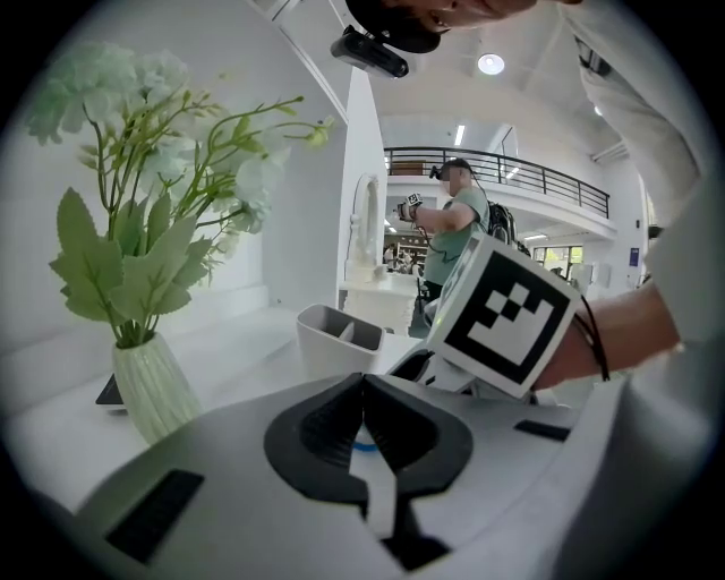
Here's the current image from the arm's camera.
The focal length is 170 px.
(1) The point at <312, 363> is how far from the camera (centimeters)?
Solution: about 23.1 cm
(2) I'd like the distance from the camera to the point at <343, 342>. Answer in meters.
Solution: about 0.208 m
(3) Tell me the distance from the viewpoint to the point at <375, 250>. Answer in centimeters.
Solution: about 161.0 cm
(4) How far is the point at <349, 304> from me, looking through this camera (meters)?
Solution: about 1.019 m
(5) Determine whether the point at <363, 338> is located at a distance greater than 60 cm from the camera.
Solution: no
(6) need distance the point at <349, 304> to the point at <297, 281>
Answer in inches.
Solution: about 23.5 in
